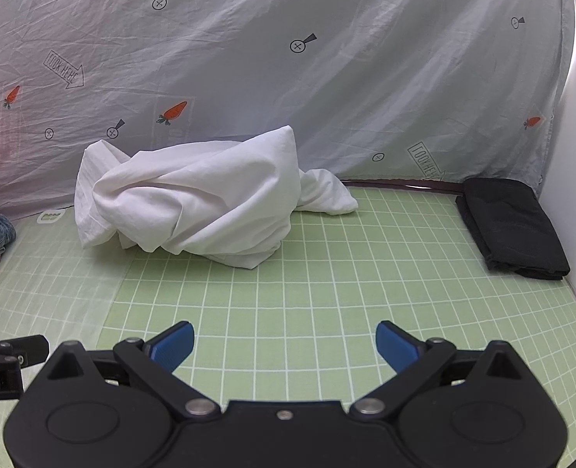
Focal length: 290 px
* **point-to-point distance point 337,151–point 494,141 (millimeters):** 407
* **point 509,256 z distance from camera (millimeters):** 445
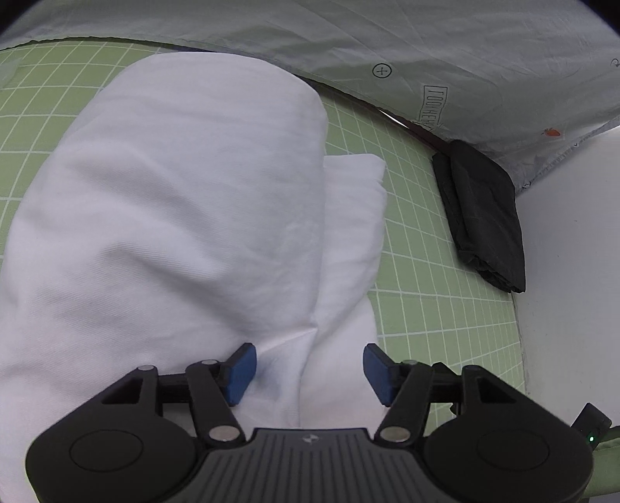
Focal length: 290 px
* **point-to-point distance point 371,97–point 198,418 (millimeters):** 468
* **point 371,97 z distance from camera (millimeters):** 377
